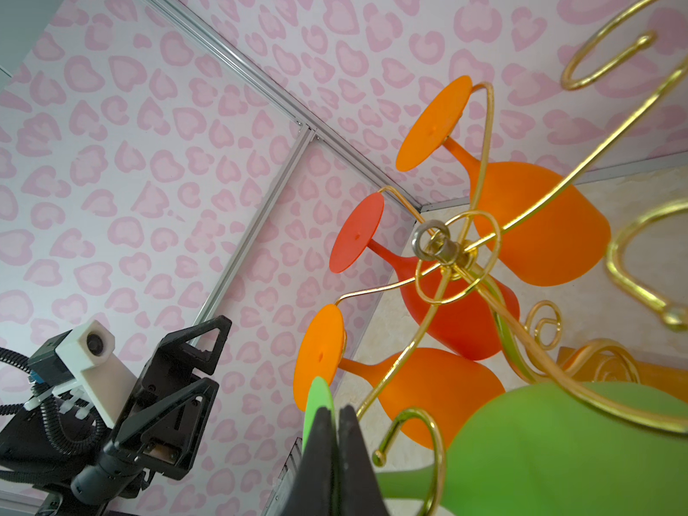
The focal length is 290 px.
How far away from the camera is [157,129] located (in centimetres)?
66.2

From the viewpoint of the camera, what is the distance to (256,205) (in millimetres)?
756

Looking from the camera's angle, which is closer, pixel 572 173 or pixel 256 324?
pixel 572 173

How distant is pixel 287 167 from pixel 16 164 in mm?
563

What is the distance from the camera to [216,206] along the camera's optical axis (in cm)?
71.9

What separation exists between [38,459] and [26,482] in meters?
0.031

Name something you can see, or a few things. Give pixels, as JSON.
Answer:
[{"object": "green stem", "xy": [404, 485]}]

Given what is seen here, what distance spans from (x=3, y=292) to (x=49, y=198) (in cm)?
20.2

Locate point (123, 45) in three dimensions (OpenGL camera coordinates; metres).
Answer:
(-0.494, 0.445, -0.629)

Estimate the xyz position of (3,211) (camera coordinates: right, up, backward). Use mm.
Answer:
(-700, 90, -564)

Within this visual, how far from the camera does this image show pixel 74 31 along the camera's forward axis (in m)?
0.595

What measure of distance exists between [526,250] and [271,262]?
63.8 cm

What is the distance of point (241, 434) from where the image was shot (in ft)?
2.517

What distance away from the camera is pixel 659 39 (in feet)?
1.082

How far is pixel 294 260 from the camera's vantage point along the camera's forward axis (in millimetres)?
804

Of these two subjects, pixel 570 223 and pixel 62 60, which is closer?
pixel 570 223

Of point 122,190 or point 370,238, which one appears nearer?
point 370,238

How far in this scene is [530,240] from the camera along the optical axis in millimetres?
242
